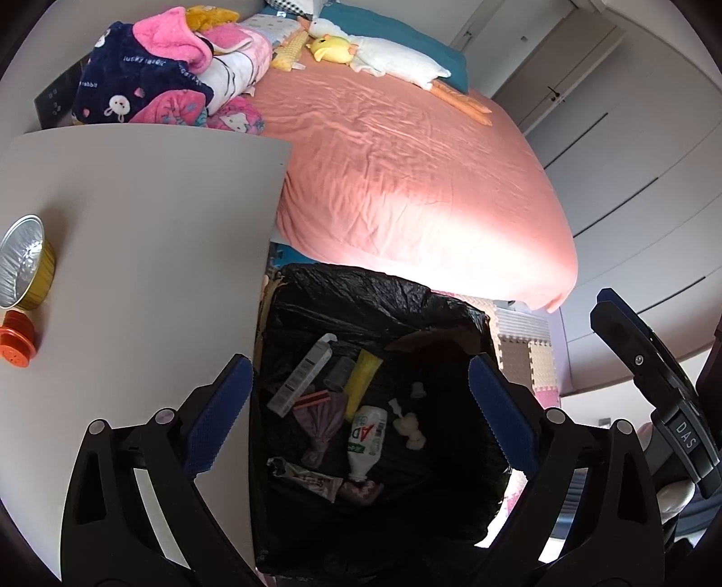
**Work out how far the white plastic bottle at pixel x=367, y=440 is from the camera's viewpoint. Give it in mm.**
425 mm

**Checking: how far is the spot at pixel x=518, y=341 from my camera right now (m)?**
1.359 m

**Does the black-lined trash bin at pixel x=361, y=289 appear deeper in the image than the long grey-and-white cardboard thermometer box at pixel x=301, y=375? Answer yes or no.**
no

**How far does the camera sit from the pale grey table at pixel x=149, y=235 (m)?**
0.175 m

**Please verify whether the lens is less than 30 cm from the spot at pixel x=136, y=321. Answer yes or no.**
yes

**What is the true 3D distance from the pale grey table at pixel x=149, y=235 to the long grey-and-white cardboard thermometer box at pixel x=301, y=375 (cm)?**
32.1 cm

